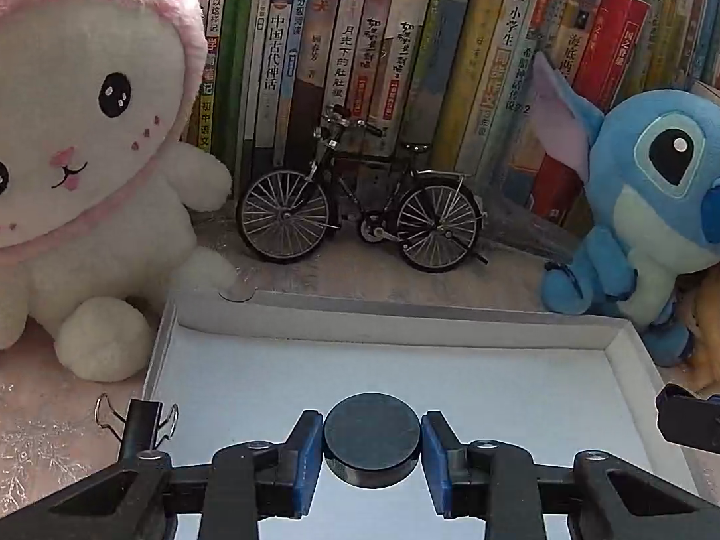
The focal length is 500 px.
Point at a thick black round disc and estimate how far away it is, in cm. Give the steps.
Location: (371, 439)
Edges: (324, 441), (421, 441)
Size in the image = 421 - 324 = 97 px
Real size: about 2.5 cm
Distance from the camera = focal length * real size / size in the image = 500 * 2.5 / 97 = 12.9 cm
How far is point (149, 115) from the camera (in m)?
0.17
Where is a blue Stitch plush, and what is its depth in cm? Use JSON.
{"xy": [655, 196], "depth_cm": 26.3}
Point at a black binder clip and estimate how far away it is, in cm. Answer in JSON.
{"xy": [138, 423], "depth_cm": 19.5}
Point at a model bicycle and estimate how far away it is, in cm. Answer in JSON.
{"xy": [358, 211], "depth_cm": 35.2}
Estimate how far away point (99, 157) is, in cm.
16.3
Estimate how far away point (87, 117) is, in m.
0.14
